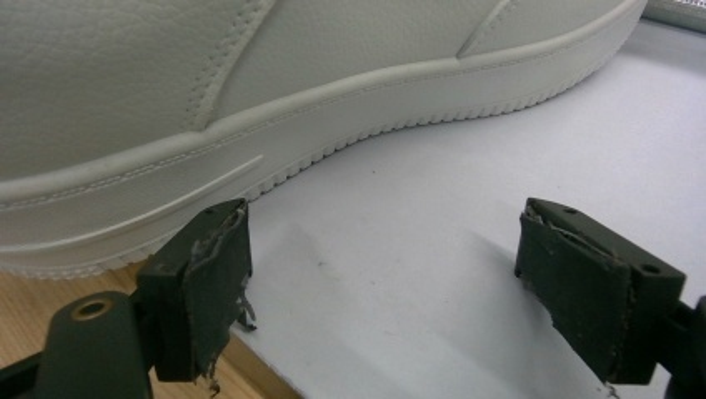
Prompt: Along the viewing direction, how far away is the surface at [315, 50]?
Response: approx. 9.5 centimetres

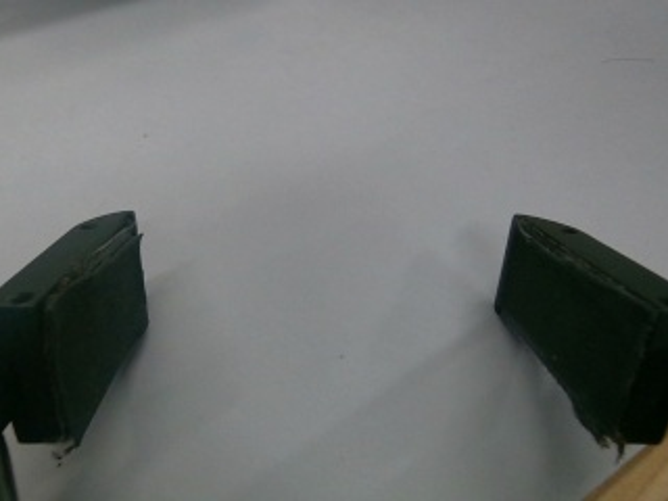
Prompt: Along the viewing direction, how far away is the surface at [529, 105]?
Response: approx. 15.2 centimetres

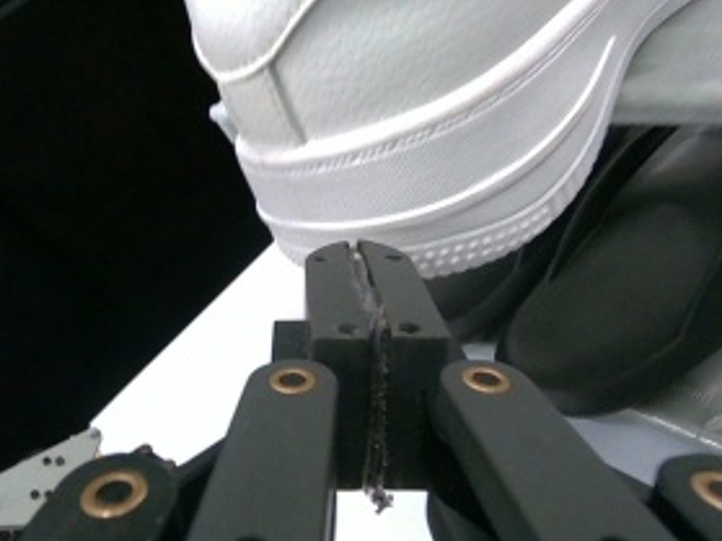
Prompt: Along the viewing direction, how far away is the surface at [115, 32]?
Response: approx. 103.4 centimetres

